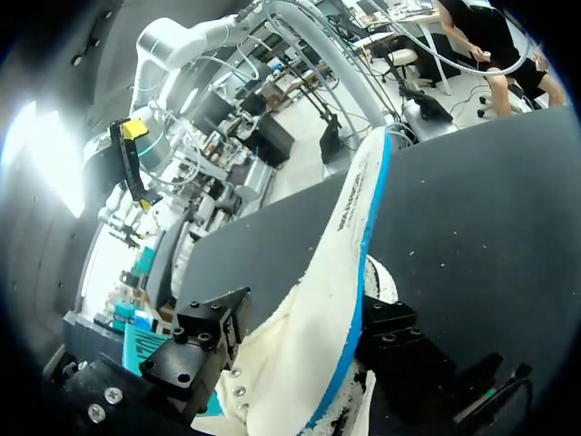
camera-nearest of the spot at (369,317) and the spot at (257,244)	the spot at (369,317)
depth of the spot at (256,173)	6.5 ft
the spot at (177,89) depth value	10.5 ft
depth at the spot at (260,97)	11.5 ft
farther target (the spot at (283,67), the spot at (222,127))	the spot at (283,67)
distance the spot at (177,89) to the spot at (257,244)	17.5 ft
